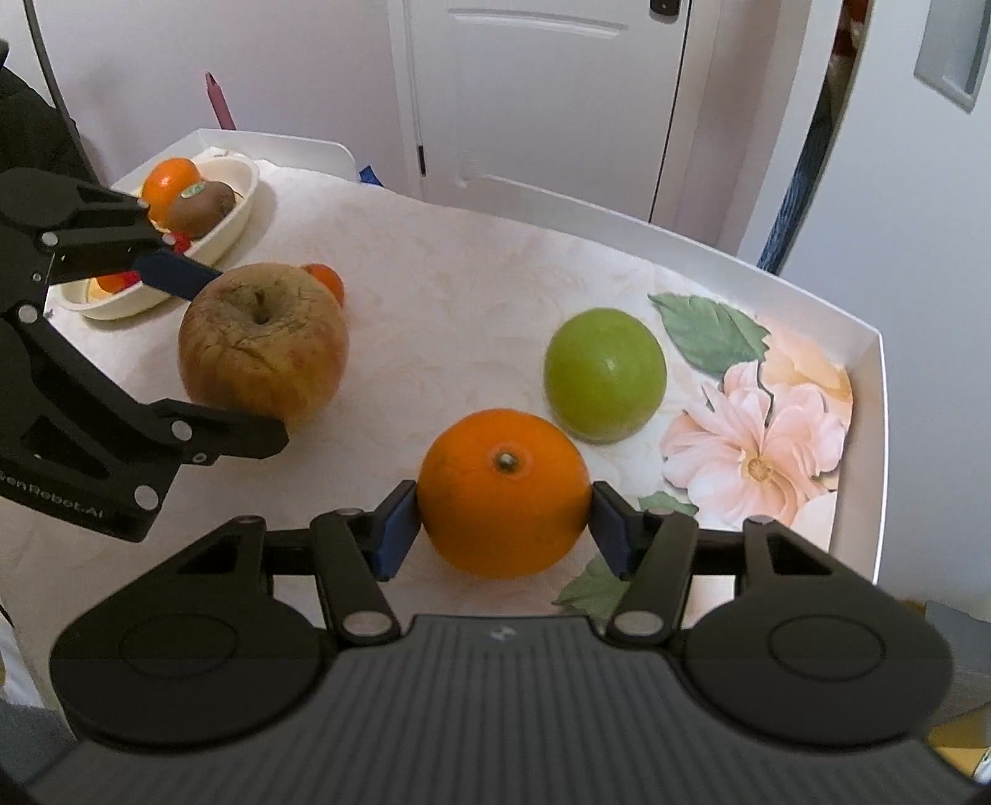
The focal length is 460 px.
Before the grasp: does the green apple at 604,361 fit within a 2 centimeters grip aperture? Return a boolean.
False
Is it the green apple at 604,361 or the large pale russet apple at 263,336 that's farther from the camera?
The green apple.
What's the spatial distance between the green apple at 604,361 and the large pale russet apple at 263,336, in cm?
Approx. 12.4 centimeters.
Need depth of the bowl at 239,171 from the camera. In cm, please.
Approx. 31.9 centimeters.
